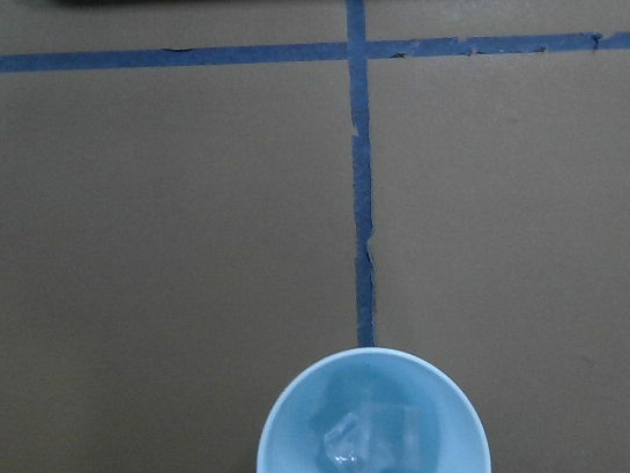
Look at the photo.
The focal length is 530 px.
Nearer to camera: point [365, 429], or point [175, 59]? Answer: Point [365, 429].
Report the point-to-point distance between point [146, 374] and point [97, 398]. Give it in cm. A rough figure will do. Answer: 3 centimetres.
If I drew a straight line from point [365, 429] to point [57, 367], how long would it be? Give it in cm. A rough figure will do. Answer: 16 centimetres.
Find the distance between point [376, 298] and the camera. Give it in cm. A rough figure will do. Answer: 27 centimetres.
